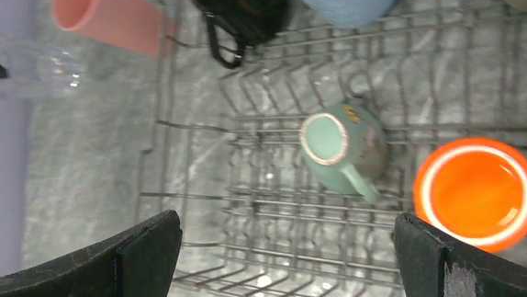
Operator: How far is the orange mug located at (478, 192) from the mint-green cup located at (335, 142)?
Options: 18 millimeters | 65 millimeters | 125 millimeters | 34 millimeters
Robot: 125 millimeters
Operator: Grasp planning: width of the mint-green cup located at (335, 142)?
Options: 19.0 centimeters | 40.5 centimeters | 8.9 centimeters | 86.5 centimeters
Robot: 8.9 centimeters
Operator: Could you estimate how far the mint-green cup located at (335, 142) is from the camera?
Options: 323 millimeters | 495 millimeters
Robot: 323 millimeters
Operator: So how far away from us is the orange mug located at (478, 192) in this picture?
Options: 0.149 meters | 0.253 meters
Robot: 0.253 meters
